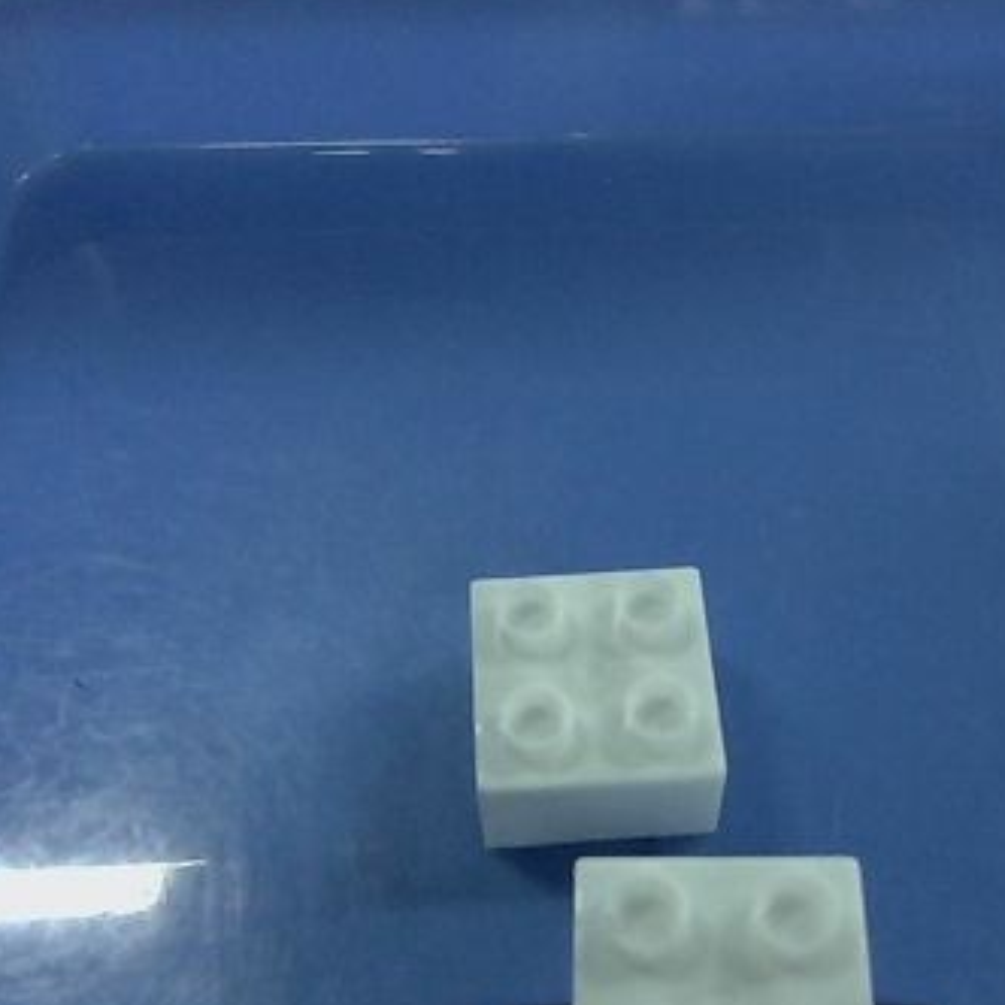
Q1. Set the gripper width for the white block at (594, 697): how wide is it?
A1. 31 mm.

Q2. Please report the distance between the lens and the white block at (594, 697).
A2. 185 mm.

